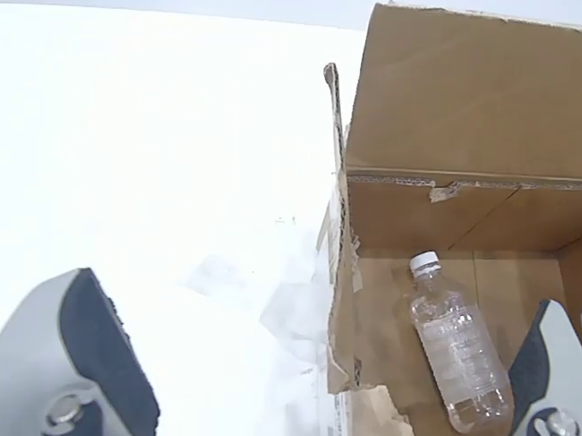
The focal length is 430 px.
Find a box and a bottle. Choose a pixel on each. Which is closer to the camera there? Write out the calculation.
Box: at (496, 141), depth ~ 31.3 cm
Bottle: at (465, 362), depth ~ 41.2 cm
Comparison: 31.3 < 41.2
Closer to the camera: box
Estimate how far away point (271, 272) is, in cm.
46.4
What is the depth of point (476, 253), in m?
0.50
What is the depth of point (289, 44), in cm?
54.0
